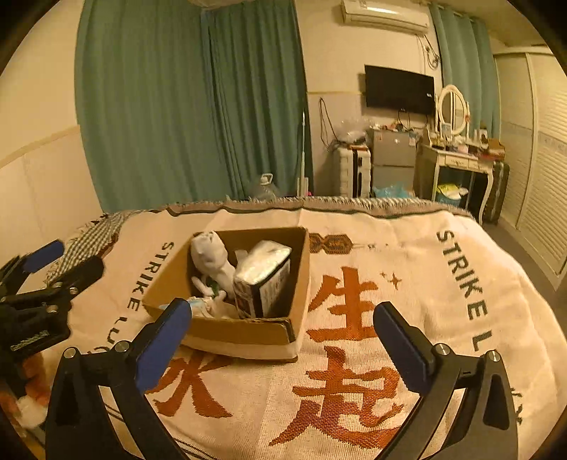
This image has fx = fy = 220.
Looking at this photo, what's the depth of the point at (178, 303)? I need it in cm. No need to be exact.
Depth: 10 cm.
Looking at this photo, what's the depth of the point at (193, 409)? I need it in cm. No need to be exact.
Maybe 20 cm.
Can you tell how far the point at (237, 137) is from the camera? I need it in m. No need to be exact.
Maybe 2.05 m.
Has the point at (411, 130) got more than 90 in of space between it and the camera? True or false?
false
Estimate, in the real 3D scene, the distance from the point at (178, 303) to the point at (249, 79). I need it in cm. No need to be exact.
Around 229 cm.
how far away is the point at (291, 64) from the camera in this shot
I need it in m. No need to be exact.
Approximately 1.61 m.
